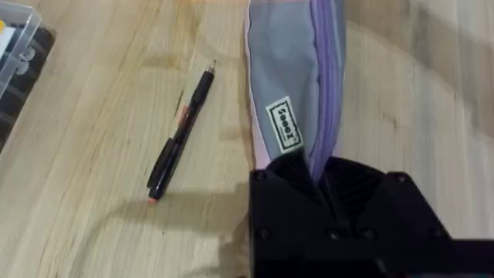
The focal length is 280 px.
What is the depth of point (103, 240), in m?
0.23
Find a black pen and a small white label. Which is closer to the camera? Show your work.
Black pen: pixel (168, 157), depth ≈ 24.3 cm
Small white label: pixel (280, 110), depth ≈ 21.0 cm
Depths: 21.0 < 24.3
Closer: small white label
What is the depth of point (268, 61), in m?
0.22
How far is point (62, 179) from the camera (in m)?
0.24
